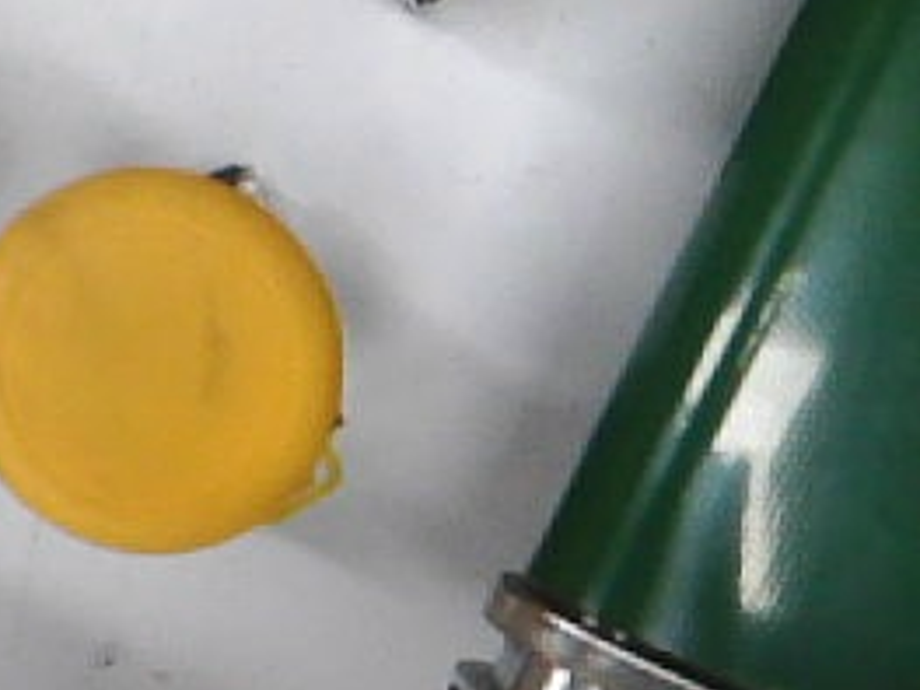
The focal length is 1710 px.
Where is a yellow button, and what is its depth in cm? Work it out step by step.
Position in the image: (152, 330)
Opposite edges: (152, 169), (152, 551)
Size in the image = 551 - 169 = 382 px
Physical size ≈ 3.8 cm
Distance from the camera = focal length · physical size / size in the image = 1710 · 3.8 / 382 = 17.0 cm
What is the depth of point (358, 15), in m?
0.238
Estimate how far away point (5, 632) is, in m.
0.249
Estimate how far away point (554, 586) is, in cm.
18.6
